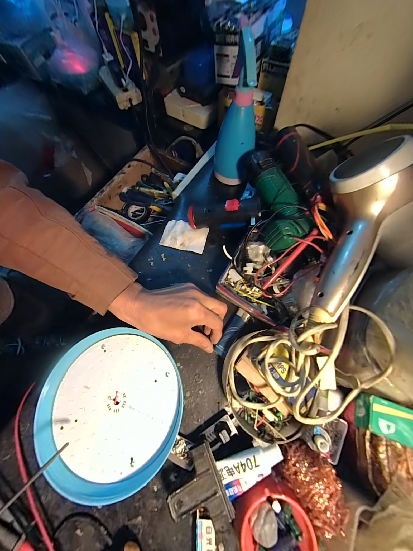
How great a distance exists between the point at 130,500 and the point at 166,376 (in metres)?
0.158

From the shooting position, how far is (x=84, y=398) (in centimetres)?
25.1

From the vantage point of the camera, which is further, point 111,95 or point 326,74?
point 111,95

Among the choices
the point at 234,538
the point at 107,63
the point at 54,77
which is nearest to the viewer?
the point at 234,538

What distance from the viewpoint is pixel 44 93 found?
25.93 inches

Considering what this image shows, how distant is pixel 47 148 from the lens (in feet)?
2.381

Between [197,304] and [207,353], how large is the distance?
0.106 metres

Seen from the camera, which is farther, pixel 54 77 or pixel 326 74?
pixel 54 77

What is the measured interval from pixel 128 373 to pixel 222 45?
638 mm

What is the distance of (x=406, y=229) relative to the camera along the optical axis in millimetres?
217

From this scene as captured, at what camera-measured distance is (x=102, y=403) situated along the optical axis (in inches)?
9.80

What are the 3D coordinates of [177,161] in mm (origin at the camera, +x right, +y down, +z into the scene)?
(-86, -334, 548)

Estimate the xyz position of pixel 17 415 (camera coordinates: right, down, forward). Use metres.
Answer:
(-0.282, 0.209, 0.278)

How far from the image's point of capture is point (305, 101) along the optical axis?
323 mm

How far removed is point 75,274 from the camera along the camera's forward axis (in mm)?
225

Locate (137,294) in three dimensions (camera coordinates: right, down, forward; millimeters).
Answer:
(-97, 27, 262)

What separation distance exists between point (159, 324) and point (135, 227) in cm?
32.9

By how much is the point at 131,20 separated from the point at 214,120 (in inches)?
12.44

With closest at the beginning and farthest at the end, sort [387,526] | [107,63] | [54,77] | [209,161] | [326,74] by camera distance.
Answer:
1. [387,526]
2. [326,74]
3. [209,161]
4. [107,63]
5. [54,77]

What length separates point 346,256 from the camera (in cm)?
21.3

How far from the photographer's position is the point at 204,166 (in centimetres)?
44.5

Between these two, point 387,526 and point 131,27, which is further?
point 131,27

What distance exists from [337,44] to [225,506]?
612 millimetres
